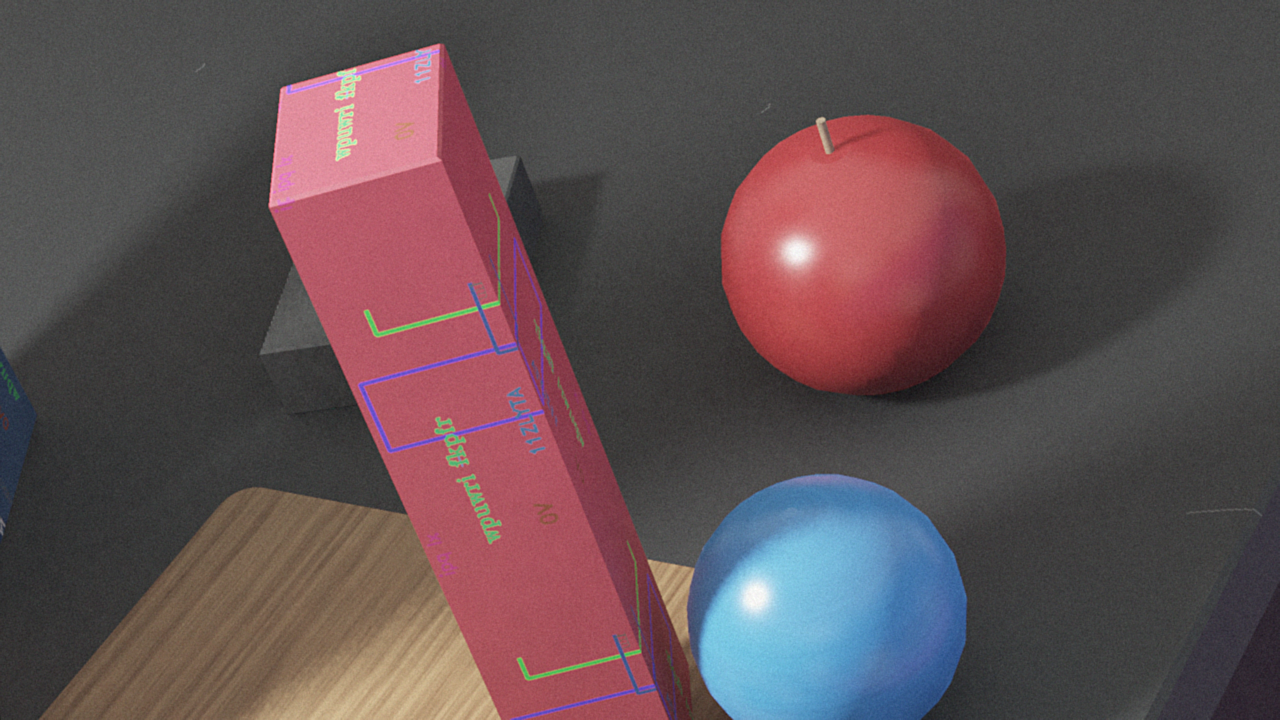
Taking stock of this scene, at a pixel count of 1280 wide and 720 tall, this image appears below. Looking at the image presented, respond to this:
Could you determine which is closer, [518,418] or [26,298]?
[518,418]

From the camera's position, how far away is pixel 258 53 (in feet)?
3.614

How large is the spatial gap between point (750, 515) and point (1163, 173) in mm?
229

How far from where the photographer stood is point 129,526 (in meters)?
0.905

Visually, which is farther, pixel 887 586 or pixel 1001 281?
pixel 1001 281

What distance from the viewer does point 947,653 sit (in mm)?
718

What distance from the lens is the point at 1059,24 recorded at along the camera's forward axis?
0.967 meters

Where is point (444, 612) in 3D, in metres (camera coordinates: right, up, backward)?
(-0.053, -0.068, -0.830)

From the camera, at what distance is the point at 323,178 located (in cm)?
64.1

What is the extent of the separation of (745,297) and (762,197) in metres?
0.027

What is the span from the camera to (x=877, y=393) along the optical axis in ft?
2.743

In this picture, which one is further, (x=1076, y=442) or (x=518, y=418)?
(x=1076, y=442)

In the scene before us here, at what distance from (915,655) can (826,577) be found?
28 mm

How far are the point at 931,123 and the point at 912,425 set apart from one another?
14.2 cm

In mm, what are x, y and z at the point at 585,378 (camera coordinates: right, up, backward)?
(-16, -5, -896)

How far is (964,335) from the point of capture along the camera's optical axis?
2.700 feet

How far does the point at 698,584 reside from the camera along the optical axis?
726 mm
